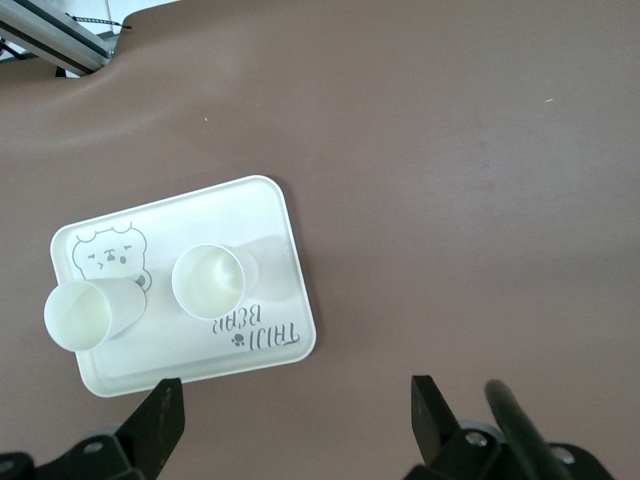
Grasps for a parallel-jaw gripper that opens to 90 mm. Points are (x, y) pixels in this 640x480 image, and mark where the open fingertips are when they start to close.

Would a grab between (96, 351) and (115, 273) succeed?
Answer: Yes

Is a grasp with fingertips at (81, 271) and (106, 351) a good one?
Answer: Yes

